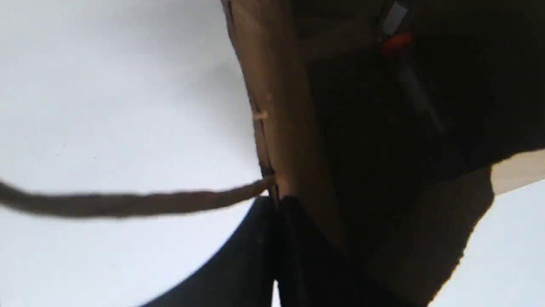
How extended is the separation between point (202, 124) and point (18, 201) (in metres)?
0.183

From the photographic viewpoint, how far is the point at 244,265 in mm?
76

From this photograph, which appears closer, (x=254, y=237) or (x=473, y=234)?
(x=254, y=237)

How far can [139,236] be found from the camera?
0.373 metres

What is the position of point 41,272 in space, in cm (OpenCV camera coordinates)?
(-21.4, 13.0, 35.6)

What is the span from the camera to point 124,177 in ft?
1.255

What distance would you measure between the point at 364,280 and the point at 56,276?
37.4cm

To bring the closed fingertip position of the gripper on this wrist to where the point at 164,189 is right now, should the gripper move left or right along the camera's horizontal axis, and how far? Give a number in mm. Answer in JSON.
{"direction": "left", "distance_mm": 111}

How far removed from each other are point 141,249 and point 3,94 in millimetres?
204

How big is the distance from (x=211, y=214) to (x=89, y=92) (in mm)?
174

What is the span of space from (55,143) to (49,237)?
0.288 feet

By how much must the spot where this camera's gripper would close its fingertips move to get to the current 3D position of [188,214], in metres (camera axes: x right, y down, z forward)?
(-0.086, 0.053, 0.263)

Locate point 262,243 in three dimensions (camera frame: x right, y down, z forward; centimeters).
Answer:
(-0.3, 2.6, 8.9)

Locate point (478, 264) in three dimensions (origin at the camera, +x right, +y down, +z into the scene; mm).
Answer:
(213, 141, 412)

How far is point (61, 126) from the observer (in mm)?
383

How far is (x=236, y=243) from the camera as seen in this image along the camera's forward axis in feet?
0.281

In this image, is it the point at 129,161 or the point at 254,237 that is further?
the point at 129,161

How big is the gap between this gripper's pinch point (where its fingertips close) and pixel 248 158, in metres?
0.283

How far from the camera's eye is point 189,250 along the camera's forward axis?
0.376 meters

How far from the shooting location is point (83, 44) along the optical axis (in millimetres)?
403

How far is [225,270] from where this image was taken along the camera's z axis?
7.4 cm

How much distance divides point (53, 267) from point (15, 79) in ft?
0.611

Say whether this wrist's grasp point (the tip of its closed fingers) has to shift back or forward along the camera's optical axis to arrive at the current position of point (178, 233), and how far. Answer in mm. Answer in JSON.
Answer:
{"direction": "forward", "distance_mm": 257}

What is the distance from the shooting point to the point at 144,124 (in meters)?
0.395
